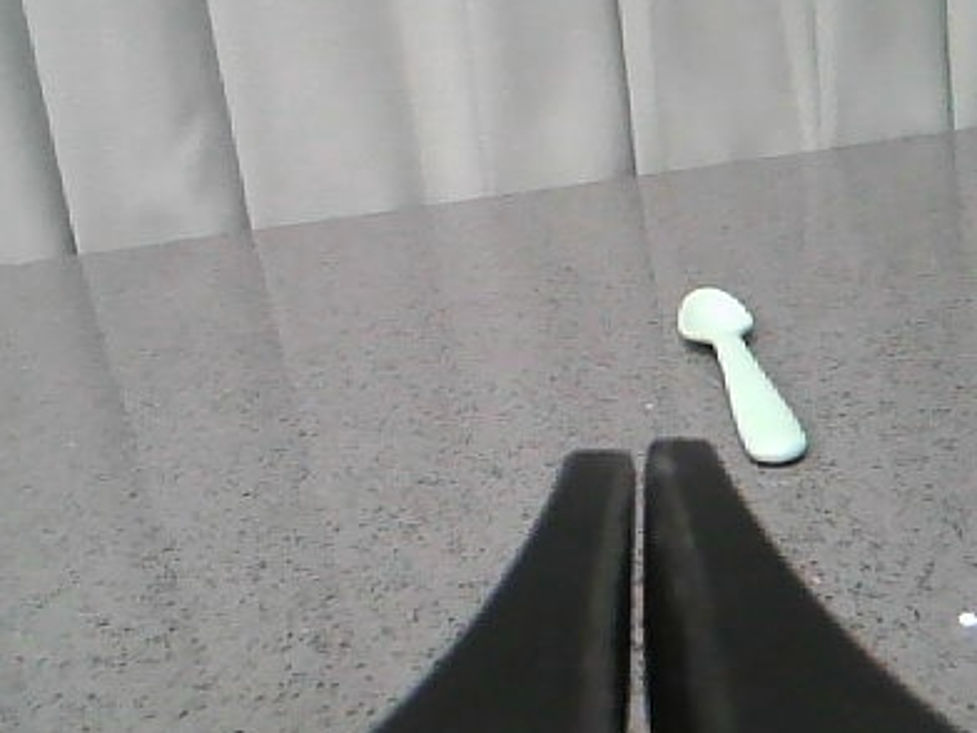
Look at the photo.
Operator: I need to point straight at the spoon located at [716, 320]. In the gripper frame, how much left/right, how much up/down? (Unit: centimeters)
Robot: You'd move 4.4 cm to the right and 17.2 cm down.
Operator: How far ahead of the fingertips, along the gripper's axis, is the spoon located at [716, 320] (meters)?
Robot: Around 0.388 m forward.
